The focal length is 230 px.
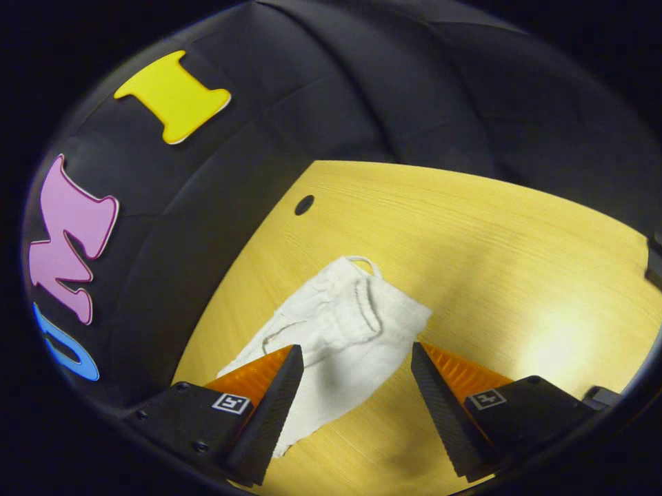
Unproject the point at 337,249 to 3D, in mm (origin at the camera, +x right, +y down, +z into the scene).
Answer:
(9, 2, 296)

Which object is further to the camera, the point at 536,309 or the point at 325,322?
the point at 325,322

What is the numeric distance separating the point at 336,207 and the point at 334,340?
23.1 cm

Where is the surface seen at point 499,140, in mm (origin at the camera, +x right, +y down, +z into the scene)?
(392, -299, 353)

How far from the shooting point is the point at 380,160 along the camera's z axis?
0.591 metres

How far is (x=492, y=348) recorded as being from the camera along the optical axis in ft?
0.396

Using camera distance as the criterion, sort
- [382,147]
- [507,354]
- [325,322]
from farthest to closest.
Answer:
[382,147] → [325,322] → [507,354]

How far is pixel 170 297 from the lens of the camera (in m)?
0.459

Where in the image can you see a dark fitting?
[660, 265]

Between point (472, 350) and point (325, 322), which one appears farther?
point (325, 322)

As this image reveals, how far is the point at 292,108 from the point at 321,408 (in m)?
0.581

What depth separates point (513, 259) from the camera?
0.480 feet

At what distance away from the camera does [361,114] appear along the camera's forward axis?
0.476 meters

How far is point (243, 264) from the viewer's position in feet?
1.535

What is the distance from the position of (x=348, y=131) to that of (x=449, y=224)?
0.430m

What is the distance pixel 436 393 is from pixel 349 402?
0.456ft

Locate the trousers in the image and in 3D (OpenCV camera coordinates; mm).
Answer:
(337, 337), at (5, 106, 214)

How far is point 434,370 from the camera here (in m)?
0.088

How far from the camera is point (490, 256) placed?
0.163m
